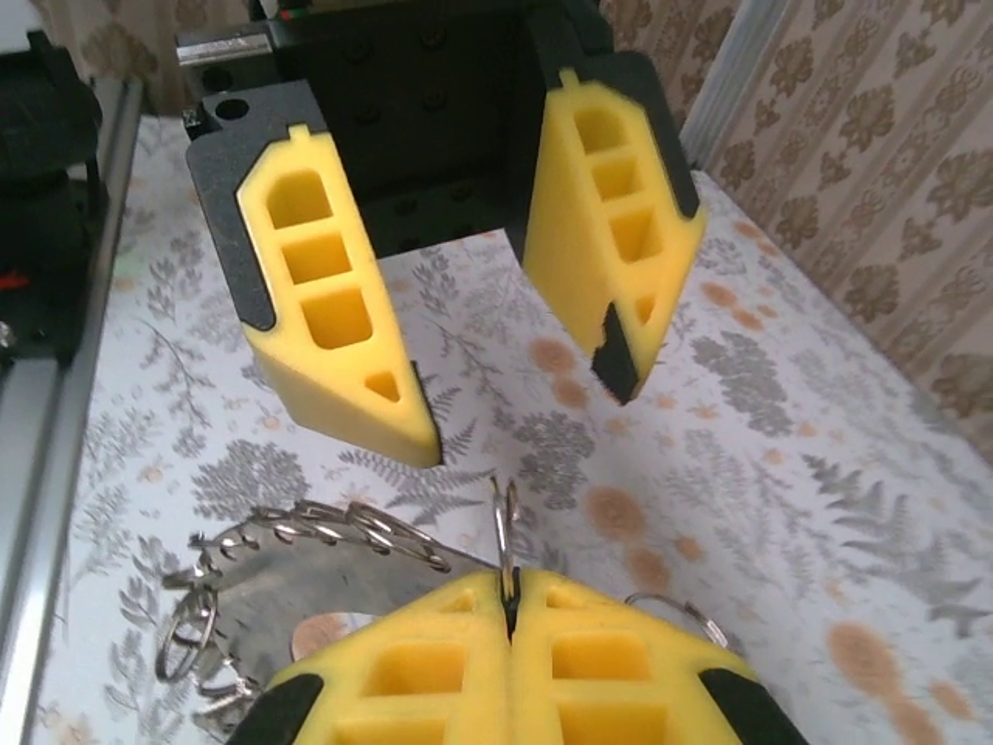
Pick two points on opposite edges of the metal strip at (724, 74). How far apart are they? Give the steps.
Physical size ≈ 6.1 cm
Edges: (711, 68), (749, 87)
Size in the image = √((749 - 711)² + (87 - 68)²) = 42 px
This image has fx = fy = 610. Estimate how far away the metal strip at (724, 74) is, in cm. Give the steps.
Depth = focal length · physical size / size in the image = 610 · 6.1 / 42 = 88.6 cm
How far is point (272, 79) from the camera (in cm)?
13.0
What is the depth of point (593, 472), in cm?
42.1
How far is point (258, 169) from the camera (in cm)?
11.0
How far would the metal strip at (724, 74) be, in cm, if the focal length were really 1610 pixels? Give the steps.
Depth = focal length · physical size / size in the image = 1610 · 6.1 / 42 = 233.8 cm
